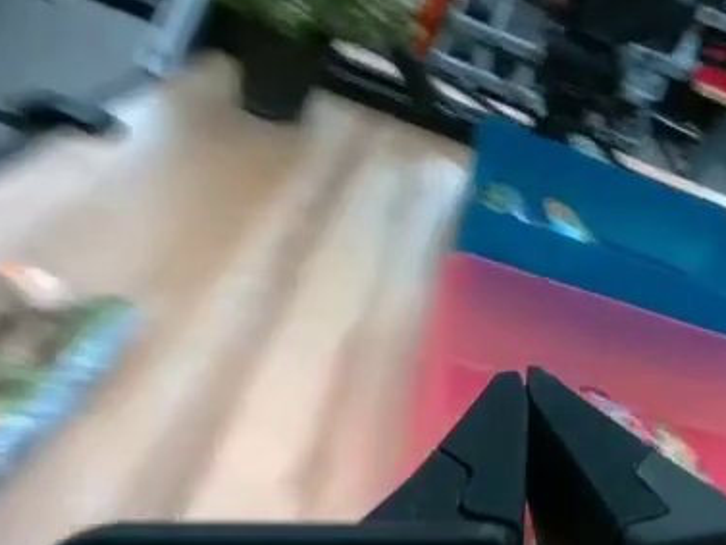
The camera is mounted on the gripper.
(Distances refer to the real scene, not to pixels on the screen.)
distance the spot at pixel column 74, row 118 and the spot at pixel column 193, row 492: 30.6 cm.
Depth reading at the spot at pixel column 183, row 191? 43.3 cm.
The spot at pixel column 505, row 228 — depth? 39.4 cm.
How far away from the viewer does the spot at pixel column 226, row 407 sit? 29.8 cm.
